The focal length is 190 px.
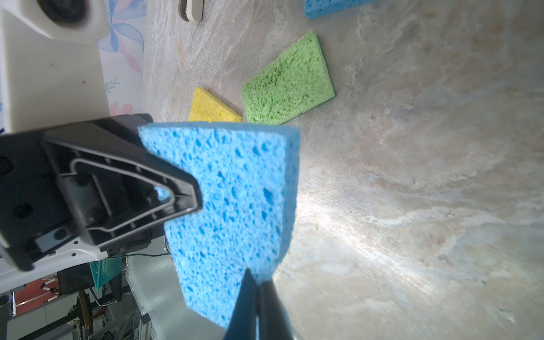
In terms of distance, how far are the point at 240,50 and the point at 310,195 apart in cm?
22.8

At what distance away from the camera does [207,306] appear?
0.12 meters

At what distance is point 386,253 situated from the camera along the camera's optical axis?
192mm

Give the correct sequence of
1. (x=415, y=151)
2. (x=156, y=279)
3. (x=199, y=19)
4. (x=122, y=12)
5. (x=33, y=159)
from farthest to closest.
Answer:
(x=156, y=279), (x=122, y=12), (x=199, y=19), (x=415, y=151), (x=33, y=159)

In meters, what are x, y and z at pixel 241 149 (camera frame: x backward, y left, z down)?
(-0.072, 0.006, -0.007)

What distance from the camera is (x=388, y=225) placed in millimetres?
188

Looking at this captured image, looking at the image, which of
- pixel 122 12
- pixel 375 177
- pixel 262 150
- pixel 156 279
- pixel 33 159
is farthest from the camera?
pixel 156 279

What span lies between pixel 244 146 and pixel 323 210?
188 mm

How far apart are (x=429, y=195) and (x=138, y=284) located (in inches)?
35.87

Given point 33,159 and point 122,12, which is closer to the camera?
point 33,159

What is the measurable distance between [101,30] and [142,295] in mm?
862

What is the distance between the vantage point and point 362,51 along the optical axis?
18.7 cm

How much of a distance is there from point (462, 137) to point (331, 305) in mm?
213

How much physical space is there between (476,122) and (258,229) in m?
0.19

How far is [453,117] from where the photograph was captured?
0.500ft

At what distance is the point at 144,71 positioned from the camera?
52.3 cm

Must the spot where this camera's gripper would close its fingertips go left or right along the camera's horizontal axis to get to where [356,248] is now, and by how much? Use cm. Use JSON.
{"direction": "right", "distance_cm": 11.0}

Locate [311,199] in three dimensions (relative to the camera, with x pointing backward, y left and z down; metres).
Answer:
(-0.240, -0.067, 0.035)

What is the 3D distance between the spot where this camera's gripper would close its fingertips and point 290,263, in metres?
0.20

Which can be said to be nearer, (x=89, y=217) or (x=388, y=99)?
(x=89, y=217)

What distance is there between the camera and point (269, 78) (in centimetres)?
23.8

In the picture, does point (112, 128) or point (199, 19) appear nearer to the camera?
point (112, 128)

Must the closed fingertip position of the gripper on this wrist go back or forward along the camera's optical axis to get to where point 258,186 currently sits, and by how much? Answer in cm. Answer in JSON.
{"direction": "back", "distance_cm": 2.1}

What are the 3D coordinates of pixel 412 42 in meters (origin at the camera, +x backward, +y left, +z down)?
(-0.164, -0.133, -0.103)

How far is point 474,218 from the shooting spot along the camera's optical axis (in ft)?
0.49

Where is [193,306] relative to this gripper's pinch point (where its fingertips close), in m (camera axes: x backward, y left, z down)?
(-0.033, 0.042, 0.034)

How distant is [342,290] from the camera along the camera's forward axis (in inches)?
8.86
